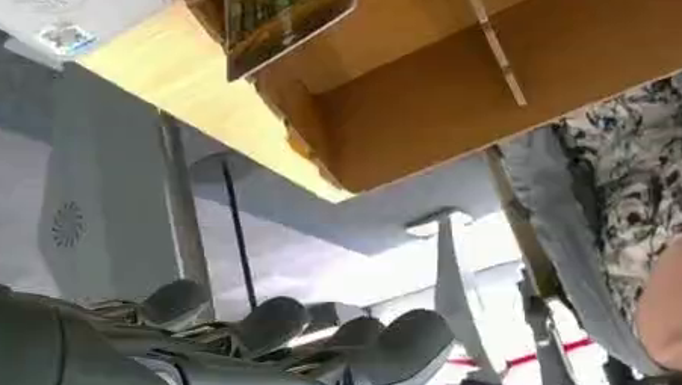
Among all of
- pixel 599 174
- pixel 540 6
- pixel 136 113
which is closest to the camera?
pixel 540 6

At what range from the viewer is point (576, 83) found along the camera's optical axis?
300 millimetres

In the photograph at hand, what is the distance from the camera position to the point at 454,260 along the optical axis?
3816 millimetres

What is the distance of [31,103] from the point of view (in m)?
1.716

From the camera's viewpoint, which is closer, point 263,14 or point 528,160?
point 263,14

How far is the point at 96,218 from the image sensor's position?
3.972 feet

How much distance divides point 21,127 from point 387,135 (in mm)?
1780

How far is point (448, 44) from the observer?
1.082 feet

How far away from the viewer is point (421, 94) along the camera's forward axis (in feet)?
1.074

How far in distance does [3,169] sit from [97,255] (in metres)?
1.055

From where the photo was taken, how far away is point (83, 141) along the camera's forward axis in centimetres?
127.0

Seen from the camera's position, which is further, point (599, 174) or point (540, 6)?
point (599, 174)

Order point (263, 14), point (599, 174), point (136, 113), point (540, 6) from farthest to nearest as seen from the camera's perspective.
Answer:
point (136, 113), point (599, 174), point (540, 6), point (263, 14)

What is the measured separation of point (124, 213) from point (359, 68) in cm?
102.7

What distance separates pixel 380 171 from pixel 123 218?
1.033 meters

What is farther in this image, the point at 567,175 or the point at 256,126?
the point at 567,175

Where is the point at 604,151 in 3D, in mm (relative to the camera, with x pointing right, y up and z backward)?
(375, 60, -997)

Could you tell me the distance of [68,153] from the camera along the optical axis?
1287 millimetres

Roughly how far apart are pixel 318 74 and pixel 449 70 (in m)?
0.065

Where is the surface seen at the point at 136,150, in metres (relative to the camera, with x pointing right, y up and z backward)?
(-0.441, 0.091, -1.370)

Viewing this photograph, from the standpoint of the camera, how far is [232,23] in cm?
24.2

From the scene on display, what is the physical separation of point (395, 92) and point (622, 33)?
0.335ft

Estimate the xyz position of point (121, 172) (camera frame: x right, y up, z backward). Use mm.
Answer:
(-451, 40, -1300)
